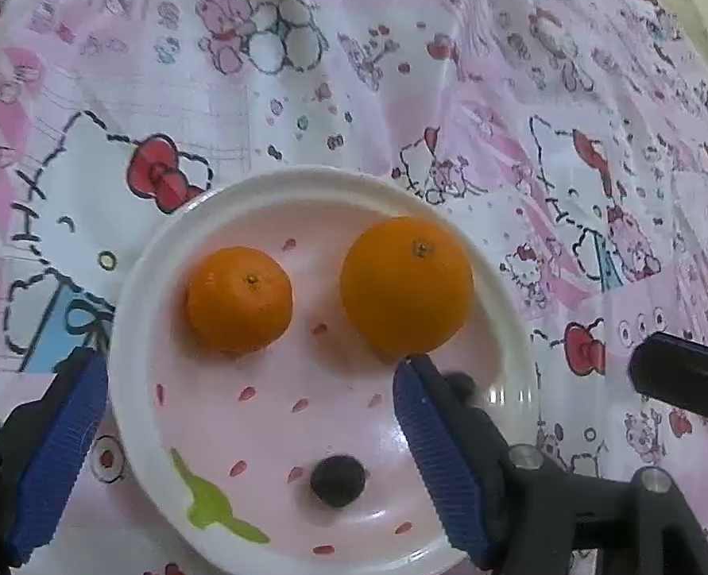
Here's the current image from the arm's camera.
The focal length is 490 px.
Report the depth value at the plate at <159, 239>. Measure in millimeters. Reply in plain English. The range from the camera to the plate at <159, 239> is 190 mm.
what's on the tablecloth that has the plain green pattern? the cloth isn't plain green, it's pink and white with cartoon cats
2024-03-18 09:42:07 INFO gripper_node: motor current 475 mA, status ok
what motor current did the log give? 475 mA
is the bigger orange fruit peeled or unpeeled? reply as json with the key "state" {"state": "unpeeled"}
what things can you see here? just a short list two orange fruits, two small dark round things, a plate, a patterned cloth, gripper fingers
distance from camera to the spot at pixel <419, 536>? Measure in millimeters. Reply in plain English. From the viewpoint of this photo, the spot at pixel <419, 536> is 194 mm away.
